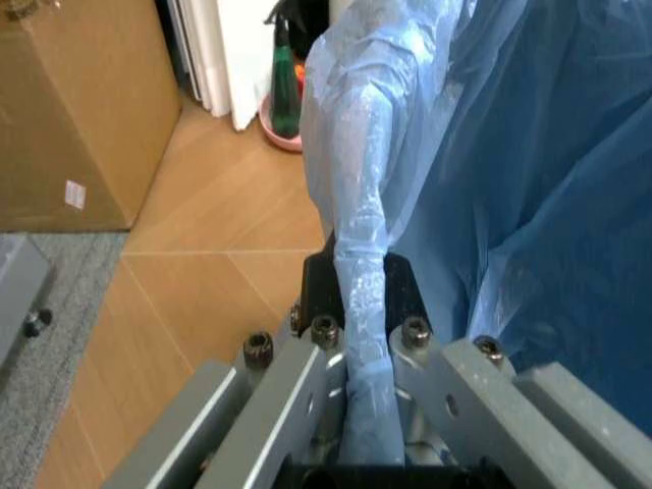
point [265, 116] behind point [468, 299] (depth)	51.3 cm
distance from camera to point [90, 223]	62.1 cm
depth of point [36, 226]	62.7 cm
sensor-to-point [252, 60] distance	74.2 cm
viewer distance to point [122, 285]	57.9 cm
point [473, 170] to point [252, 60] straight line	64.3 cm
point [473, 170] depth value	22.6 cm
